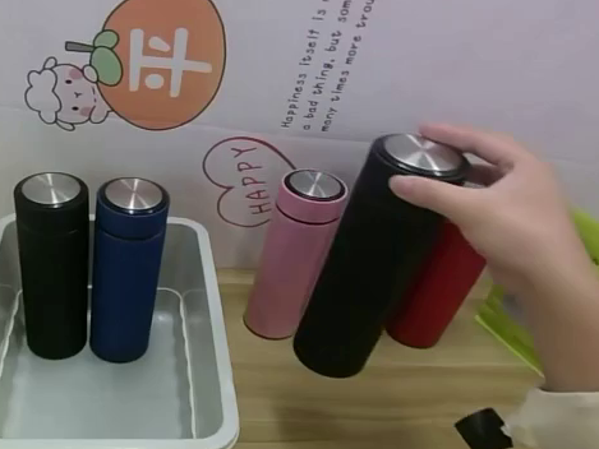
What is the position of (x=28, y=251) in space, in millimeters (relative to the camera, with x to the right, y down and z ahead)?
(-245, 27, 520)

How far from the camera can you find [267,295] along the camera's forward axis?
2.190 feet

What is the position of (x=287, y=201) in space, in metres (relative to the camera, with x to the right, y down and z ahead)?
(-0.012, -0.024, 0.590)

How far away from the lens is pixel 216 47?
1.910 feet

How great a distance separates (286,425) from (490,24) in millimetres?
470

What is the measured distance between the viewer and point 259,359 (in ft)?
2.21

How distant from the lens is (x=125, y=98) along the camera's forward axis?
1.945 feet

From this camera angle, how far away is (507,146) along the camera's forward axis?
1.337 ft

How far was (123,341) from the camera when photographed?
607 millimetres

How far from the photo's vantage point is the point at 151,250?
0.54m

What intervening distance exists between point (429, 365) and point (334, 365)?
0.757ft

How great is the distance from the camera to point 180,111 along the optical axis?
0.62m

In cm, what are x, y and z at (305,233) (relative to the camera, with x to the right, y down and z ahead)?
(0.4, 1.0, 61.5)

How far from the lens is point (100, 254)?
52.6 cm
